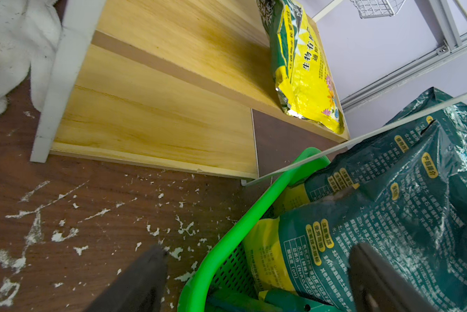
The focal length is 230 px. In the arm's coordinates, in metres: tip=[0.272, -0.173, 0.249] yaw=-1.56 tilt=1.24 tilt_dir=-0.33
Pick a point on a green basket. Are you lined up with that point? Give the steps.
Green basket: pixel (213, 268)
Where the gripper would land if lowered vertically: (88, 285)
Gap right in the image ≈ 0.078 m
Gap up in the image ≈ 0.011 m
Image right, in the arm's axes = (cos(yaw), sin(yaw)) = (cos(-1.56), sin(-1.56)) = (0.011, -1.000)
Image up, in the arm's axes = (-sin(yaw), cos(yaw)) = (1.000, 0.011)
Move = gap right · image right + gap up · image up = 0.078 · (0.011, -1.000) + 0.011 · (1.000, 0.011) = (0.012, -0.078) m
New position = tip + move = (0.272, -0.173) + (0.012, -0.078) = (0.284, -0.251) m
Length of the move = √(0.012² + (-0.078)²) = 0.079 m
Lined up (within 0.02 m)? 0.079 ≥ 0.02, so no
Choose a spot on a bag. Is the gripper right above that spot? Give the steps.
Bag: pixel (301, 72)
Where the gripper would land if lowered vertically: (88, 285)
Gap right in the image ≈ 0.057 m
Gap up in the image ≈ 0.141 m
Image right, in the arm's axes = (cos(yaw), sin(yaw)) = (cos(-1.56), sin(-1.56)) = (0.011, -1.000)
Image up, in the arm's axes = (-sin(yaw), cos(yaw)) = (1.000, 0.011)
Move = gap right · image right + gap up · image up = 0.057 · (0.011, -1.000) + 0.141 · (1.000, 0.011) = (0.142, -0.055) m
New position = tip + move = (0.272, -0.173) + (0.142, -0.055) = (0.414, -0.228) m
Length of the move = √(0.142² + (-0.055)²) = 0.152 m
Lined up (within 0.02 m)? 0.152 ≥ 0.02, so no
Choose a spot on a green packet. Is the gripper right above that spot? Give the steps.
Green packet: pixel (371, 158)
Where the gripper would land if lowered vertically: (88, 285)
Gap right in the image ≈ 0.224 m
Gap up in the image ≈ 0.129 m
Image right, in the arm's axes = (cos(yaw), sin(yaw)) = (cos(-1.56), sin(-1.56)) = (0.011, -1.000)
Image up, in the arm's axes = (-sin(yaw), cos(yaw)) = (1.000, 0.011)
Move = gap right · image right + gap up · image up = 0.224 · (0.011, -1.000) + 0.129 · (1.000, 0.011) = (0.131, -0.223) m
New position = tip + move = (0.272, -0.173) + (0.131, -0.223) = (0.403, -0.396) m
Length of the move = √(0.131² + (-0.223)²) = 0.259 m
Lined up (within 0.02 m)? 0.259 ≥ 0.02, so no
